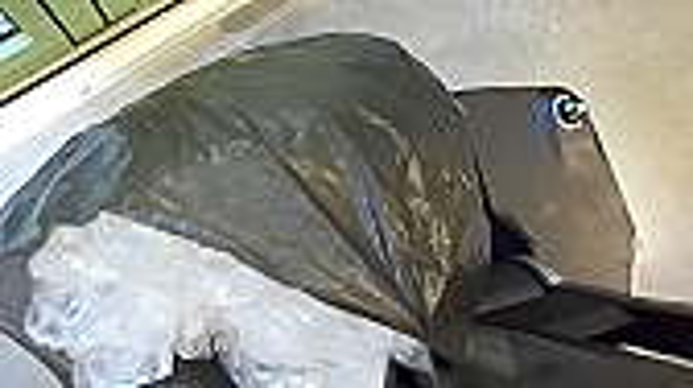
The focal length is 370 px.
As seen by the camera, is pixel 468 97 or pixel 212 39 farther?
pixel 212 39

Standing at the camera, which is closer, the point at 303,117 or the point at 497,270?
the point at 303,117

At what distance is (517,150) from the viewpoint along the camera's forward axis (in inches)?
21.69

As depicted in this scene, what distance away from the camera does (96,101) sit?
67.1 centimetres

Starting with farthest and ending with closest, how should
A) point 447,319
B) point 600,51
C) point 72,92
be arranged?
point 600,51
point 72,92
point 447,319

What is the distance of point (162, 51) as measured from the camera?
2.351 ft

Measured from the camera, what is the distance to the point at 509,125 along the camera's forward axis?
560 mm

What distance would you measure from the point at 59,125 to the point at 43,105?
0.044 meters

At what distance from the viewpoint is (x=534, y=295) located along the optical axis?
0.361m

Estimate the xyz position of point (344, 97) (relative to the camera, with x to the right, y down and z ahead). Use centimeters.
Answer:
(-0.1, -5.5, 21.0)

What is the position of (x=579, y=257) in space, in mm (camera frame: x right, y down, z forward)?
(329, 90, 528)

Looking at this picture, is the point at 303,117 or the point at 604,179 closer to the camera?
the point at 303,117

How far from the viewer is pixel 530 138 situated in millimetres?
559

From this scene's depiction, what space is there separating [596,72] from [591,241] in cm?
63.1

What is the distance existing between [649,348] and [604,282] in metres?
0.295

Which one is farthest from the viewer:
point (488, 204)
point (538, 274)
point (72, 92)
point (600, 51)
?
point (600, 51)

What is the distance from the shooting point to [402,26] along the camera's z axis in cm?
87.1

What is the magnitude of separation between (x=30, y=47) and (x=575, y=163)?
2.908 feet

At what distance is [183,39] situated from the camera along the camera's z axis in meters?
0.733

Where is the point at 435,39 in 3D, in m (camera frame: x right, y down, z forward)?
(0.211, -0.370, 0.889)

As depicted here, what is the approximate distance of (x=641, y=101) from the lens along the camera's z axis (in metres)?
0.977

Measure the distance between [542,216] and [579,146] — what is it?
136mm

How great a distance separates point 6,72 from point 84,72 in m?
0.108
